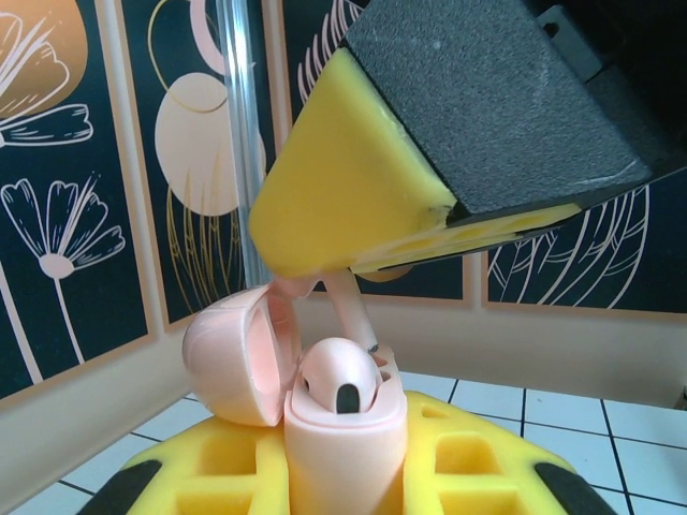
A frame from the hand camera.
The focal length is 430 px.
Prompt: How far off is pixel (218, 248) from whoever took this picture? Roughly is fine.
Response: 31 in.

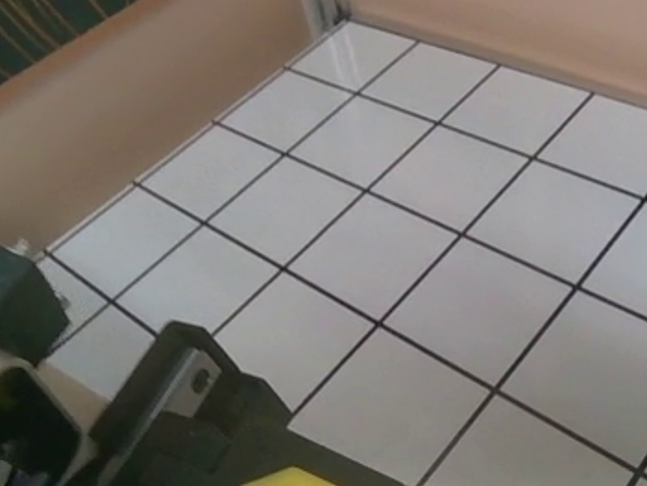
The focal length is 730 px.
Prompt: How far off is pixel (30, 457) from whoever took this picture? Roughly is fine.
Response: 5 in.

